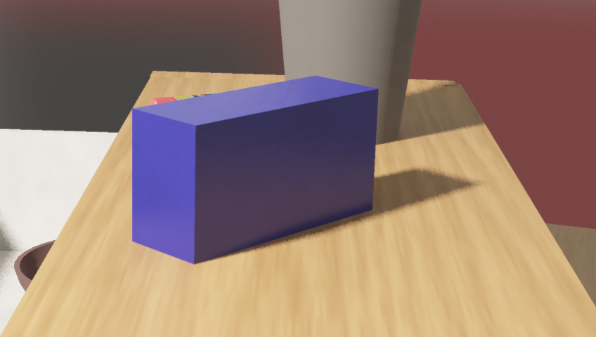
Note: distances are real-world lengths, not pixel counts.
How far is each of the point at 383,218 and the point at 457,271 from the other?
65 mm

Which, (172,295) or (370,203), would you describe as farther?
(370,203)

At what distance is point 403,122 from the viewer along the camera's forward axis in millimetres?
692

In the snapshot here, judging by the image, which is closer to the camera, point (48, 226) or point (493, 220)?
point (493, 220)

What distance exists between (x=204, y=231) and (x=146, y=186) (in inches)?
1.17

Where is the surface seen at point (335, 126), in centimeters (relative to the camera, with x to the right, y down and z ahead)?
(1.5, -1.7, 50.5)

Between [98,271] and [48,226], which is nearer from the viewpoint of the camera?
[98,271]

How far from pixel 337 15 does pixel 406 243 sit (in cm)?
16.0

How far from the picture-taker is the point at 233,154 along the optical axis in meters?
0.466

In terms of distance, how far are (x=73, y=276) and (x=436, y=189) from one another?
0.620 feet

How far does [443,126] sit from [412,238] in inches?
7.71

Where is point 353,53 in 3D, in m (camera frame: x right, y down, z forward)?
(0.027, -0.057, 0.620)

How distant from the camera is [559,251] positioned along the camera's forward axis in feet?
1.607

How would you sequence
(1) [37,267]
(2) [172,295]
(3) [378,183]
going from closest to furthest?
(2) [172,295], (3) [378,183], (1) [37,267]

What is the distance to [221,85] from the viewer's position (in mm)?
773

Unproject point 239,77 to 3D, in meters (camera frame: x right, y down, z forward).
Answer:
(-0.037, -0.057, 0.795)

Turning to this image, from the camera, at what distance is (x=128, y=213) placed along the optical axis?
0.519m

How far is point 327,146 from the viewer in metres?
0.504

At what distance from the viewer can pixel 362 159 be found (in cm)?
52.2

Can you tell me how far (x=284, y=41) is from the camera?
0.642m

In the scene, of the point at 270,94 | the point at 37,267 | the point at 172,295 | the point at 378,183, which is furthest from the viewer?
the point at 37,267

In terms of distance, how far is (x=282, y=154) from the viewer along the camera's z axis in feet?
1.593

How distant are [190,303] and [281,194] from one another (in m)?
0.079
